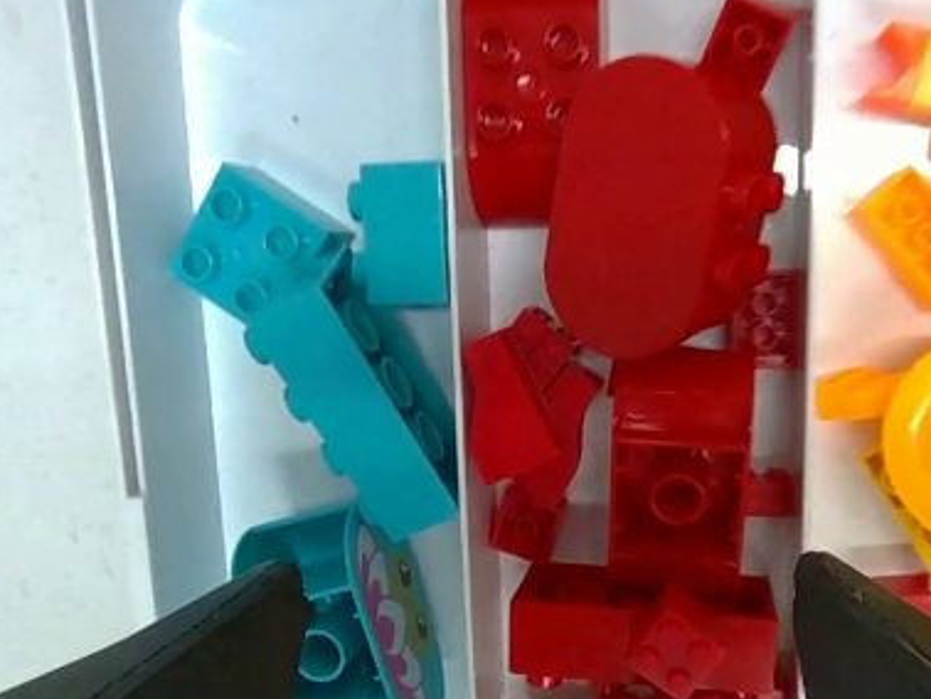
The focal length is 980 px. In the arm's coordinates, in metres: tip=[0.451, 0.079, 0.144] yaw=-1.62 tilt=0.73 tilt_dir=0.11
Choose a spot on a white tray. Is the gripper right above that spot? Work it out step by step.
White tray: pixel (272, 33)
Going straight down, the gripper lands at: (607, 483)
Gap right in the image ~ -0.088 m
Gap up in the image ~ 0.110 m
Image right, in the arm's axes = (cos(yaw), sin(yaw)) = (cos(-1.62), sin(-1.62)) = (-0.049, -0.999)
Image up, in the arm's axes = (-sin(yaw), cos(yaw)) = (0.999, -0.049)
Move = gap right * image right + gap up * image up = -0.088 * (-0.049, -0.999) + 0.110 * (0.999, -0.049) = (0.114, 0.083) m
Target = tip + move = (0.451, 0.079) + (0.114, 0.083) = (0.565, 0.162) m
Length of the move = sqrt(0.114**2 + 0.083**2) = 0.141 m
Lined up (within 0.02 m)? 0.141 >= 0.02, so no
